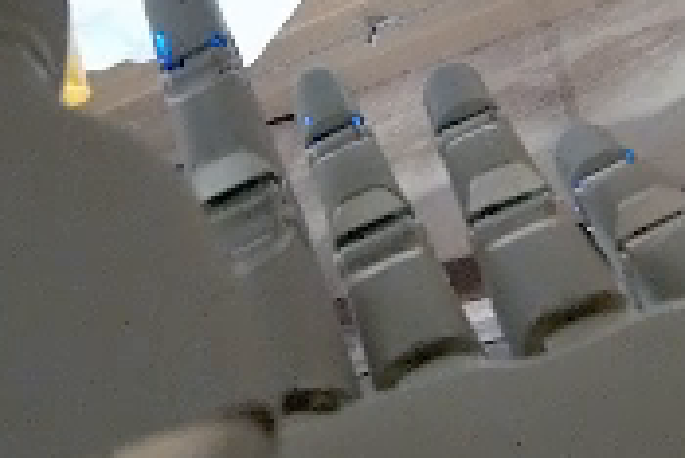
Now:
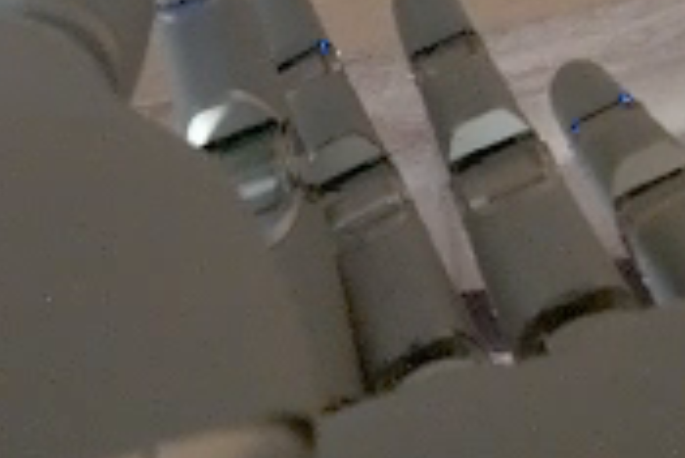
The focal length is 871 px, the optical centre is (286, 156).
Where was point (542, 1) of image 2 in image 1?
out of view
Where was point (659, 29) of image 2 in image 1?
out of view
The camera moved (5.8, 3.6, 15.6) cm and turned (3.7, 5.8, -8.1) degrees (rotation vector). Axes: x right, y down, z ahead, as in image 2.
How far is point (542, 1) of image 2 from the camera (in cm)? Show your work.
Match in image 1: out of view, so can't triangulate
Depth by eye ≈ 46.8 cm
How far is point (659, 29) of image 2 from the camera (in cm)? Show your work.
Match in image 1: out of view, so can't triangulate
Depth by eye ≈ 48.1 cm
